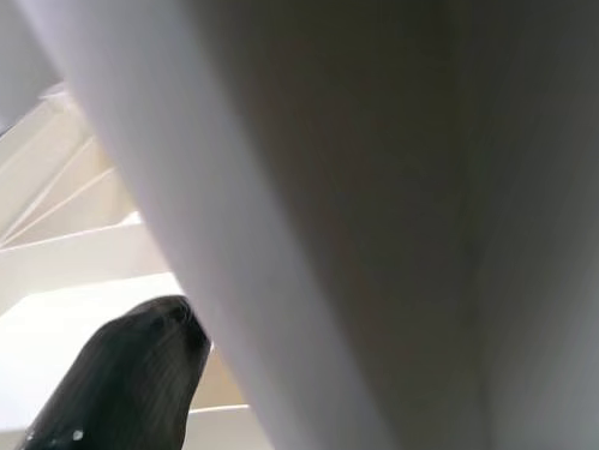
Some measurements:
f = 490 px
From this vantage point, how far off is the spot at <183, 389>? No need to be exact. Tell me briefly.
Answer: Around 3 inches.
What distance is the spot at <515, 103> from the camera at? No need to be exact. Tell me briefly.
Answer: The camera is 2 inches from the spot at <515, 103>.
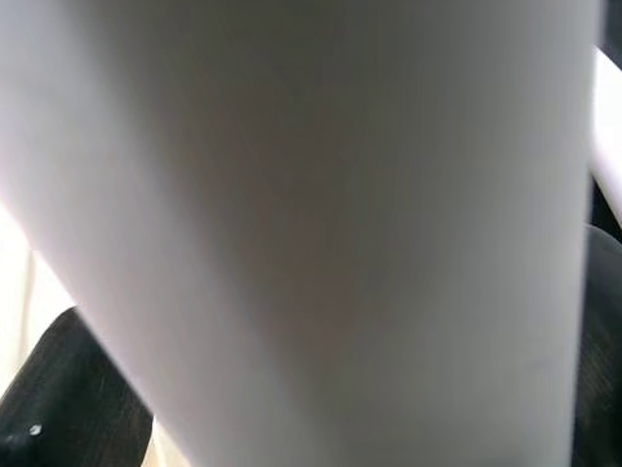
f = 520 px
From this vantage point, how far off is the spot at <249, 293>? No need to be exact. Tell me briefly.
Answer: Around 2 inches.
What distance is the spot at <35, 437> from the camera at? No need to be exact. Tell me briefly.
Answer: The camera is 2 inches from the spot at <35, 437>.
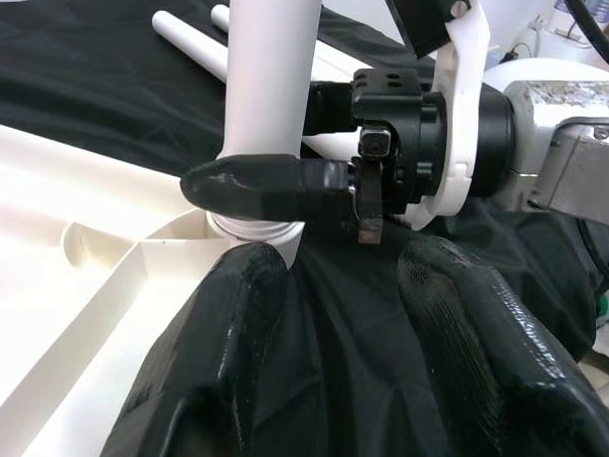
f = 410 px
From this vantage point, how far off is the spot at <460, 17>? No need to be exact. Tell me briefly.
Answer: Around 5 inches.
What distance is the spot at <349, 309> from the camera at? No need to be exact. Tell me briefly.
Answer: The camera is 8 inches from the spot at <349, 309>.
